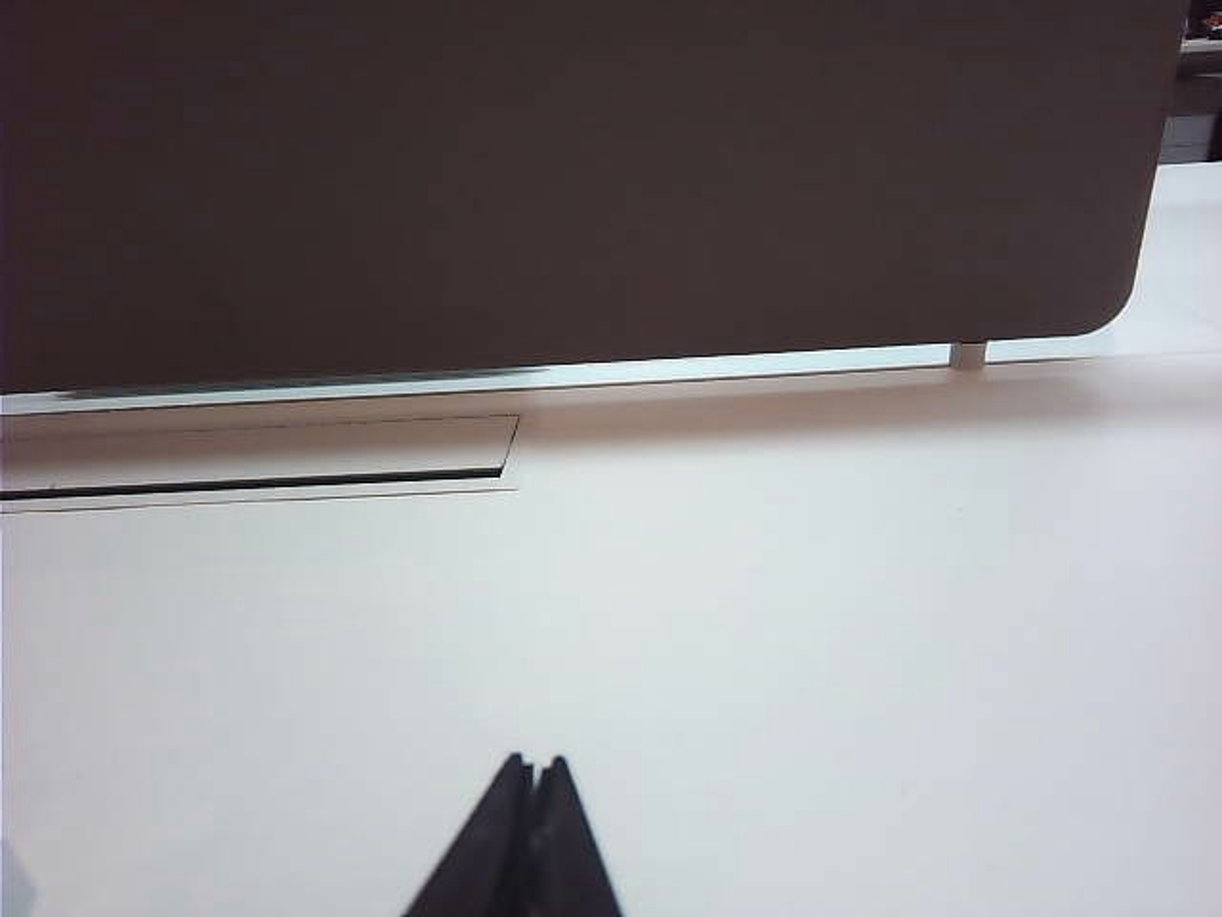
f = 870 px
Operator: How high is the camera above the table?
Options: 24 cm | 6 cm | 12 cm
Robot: 24 cm
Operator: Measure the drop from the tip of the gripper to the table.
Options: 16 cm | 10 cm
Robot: 16 cm
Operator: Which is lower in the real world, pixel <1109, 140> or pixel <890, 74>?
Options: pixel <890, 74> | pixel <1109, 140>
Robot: pixel <1109, 140>
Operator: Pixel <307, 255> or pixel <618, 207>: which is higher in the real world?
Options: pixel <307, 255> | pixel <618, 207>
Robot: pixel <618, 207>
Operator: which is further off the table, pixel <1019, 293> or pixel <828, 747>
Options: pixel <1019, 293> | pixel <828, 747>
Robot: pixel <1019, 293>
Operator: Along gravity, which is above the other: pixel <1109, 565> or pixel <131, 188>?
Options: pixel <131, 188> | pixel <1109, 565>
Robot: pixel <131, 188>
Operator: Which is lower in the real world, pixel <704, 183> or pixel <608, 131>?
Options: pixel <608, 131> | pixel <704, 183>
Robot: pixel <704, 183>
